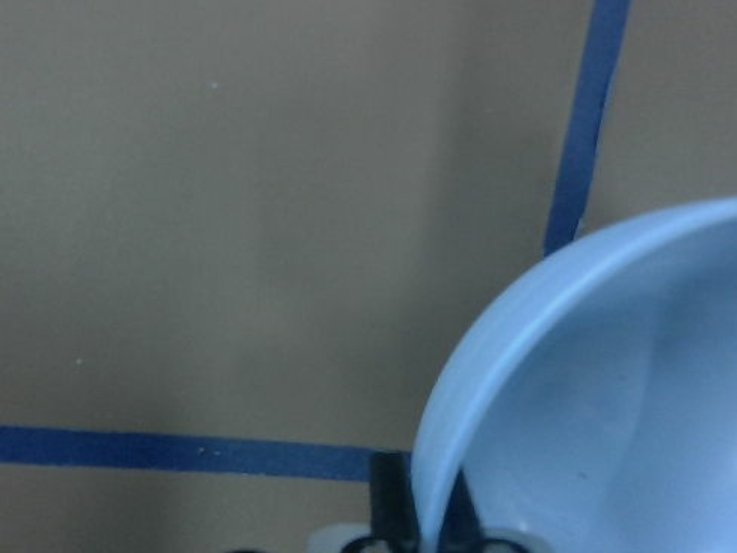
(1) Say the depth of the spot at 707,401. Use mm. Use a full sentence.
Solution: In this image, the depth of the spot at 707,401 is roughly 178 mm.
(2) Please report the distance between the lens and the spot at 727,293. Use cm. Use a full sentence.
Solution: In this image, the depth of the spot at 727,293 is roughly 16.4 cm.
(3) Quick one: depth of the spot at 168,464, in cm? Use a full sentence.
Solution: The spot at 168,464 lies at roughly 18.7 cm from the camera.
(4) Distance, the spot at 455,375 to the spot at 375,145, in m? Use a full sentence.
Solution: The distance from the spot at 455,375 to the spot at 375,145 is 0.065 m.
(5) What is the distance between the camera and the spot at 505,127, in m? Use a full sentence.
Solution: The spot at 505,127 appears at a camera distance of 0.188 m.
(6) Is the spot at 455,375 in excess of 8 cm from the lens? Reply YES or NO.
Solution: YES
